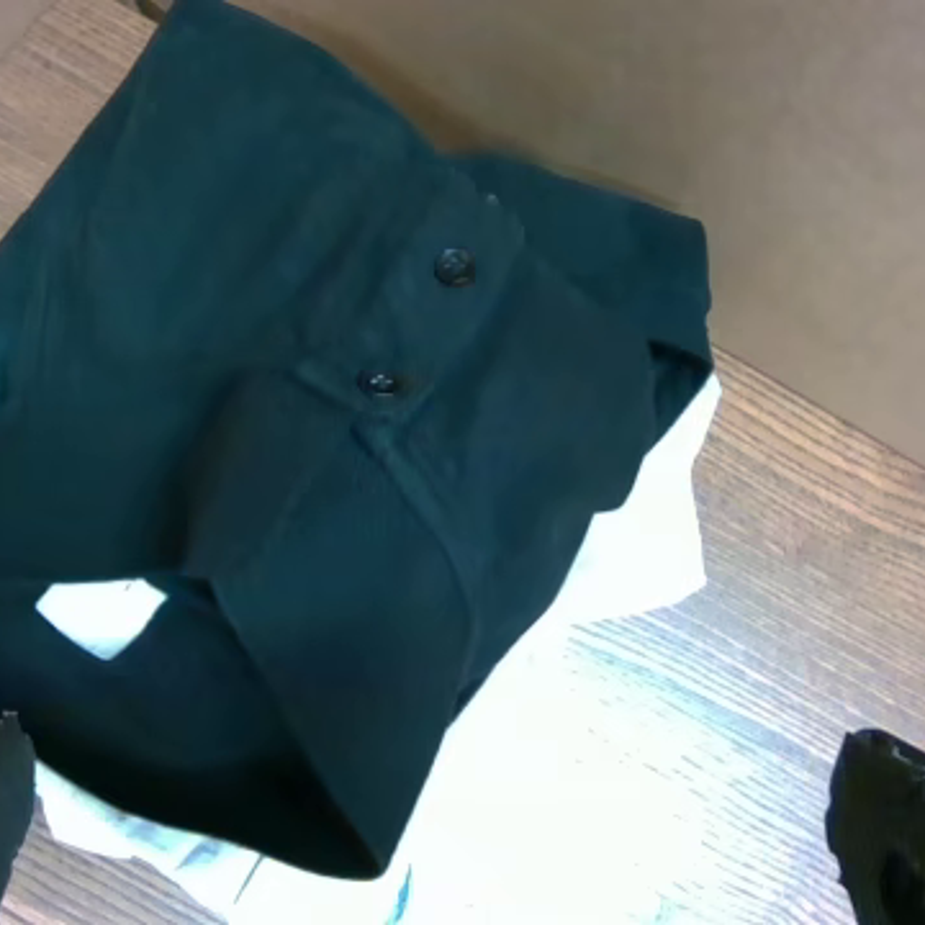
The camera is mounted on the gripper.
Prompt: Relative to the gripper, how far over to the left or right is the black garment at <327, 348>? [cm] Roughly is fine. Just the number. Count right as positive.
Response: -3

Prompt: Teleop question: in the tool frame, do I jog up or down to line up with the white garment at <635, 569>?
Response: down

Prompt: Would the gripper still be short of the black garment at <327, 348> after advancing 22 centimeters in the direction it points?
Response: no

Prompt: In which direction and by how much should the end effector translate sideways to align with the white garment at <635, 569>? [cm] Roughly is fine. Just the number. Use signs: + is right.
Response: +8

